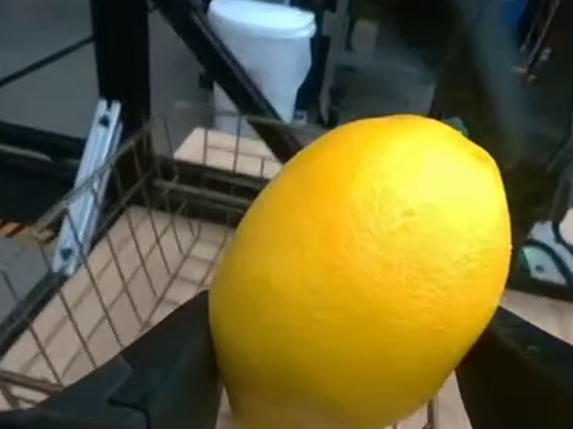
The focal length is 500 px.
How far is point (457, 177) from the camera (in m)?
0.079
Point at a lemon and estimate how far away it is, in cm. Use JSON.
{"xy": [363, 272], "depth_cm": 7.7}
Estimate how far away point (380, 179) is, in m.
0.079
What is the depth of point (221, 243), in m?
0.477
